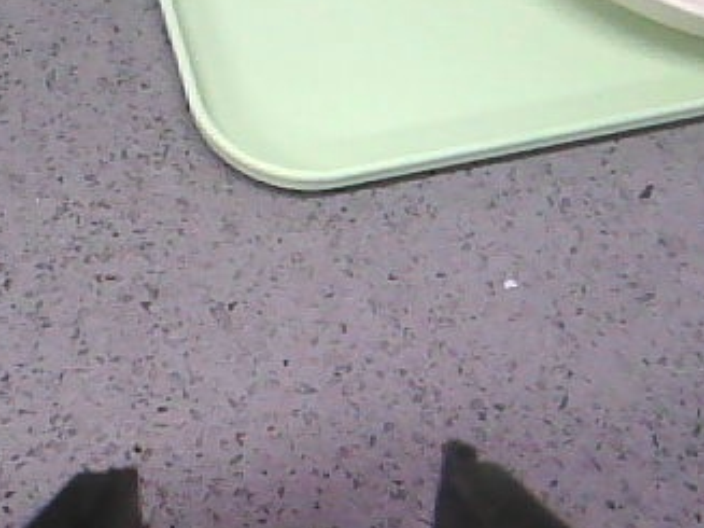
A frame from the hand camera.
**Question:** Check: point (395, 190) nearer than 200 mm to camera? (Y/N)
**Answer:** N

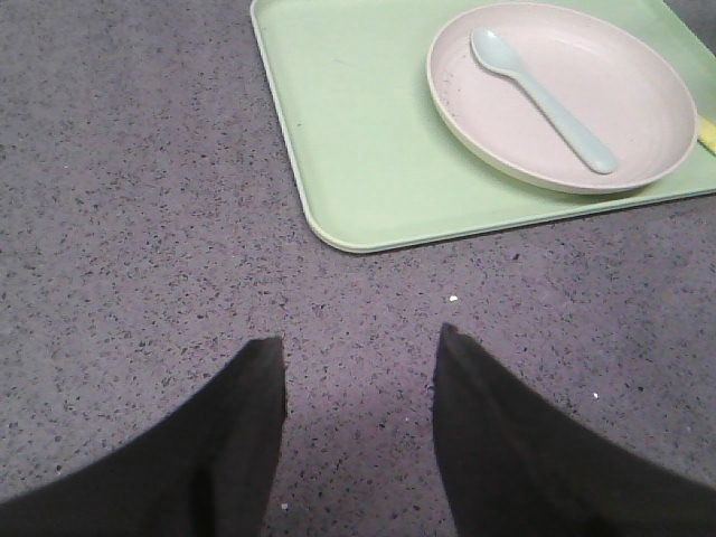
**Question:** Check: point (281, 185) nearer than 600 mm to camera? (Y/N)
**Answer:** Y

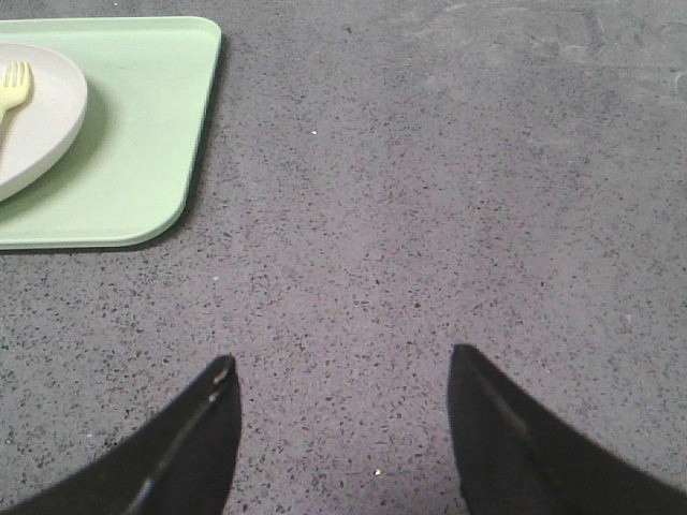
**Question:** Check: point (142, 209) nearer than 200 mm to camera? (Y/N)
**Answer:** N

